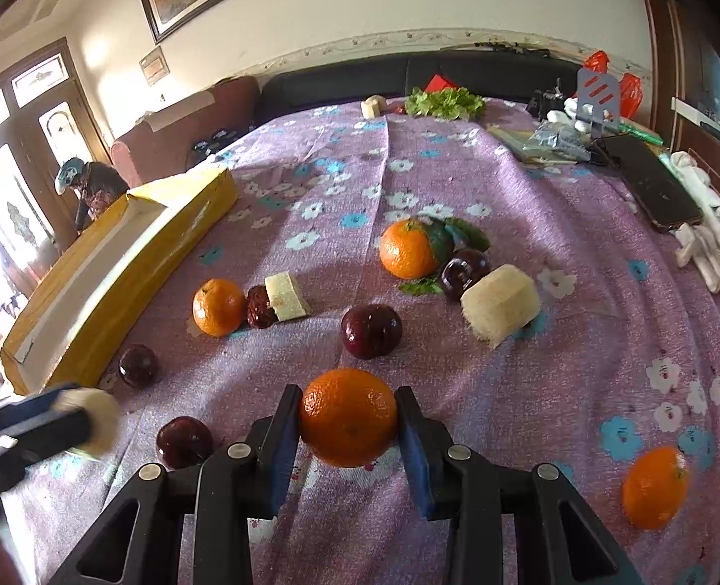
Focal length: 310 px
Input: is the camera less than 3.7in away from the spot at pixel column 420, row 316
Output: no
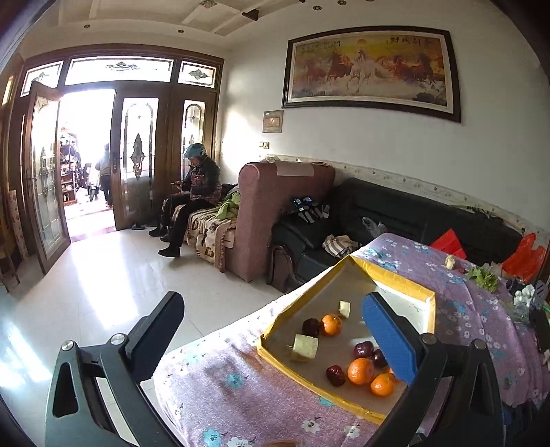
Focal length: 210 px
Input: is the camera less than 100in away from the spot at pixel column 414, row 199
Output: yes
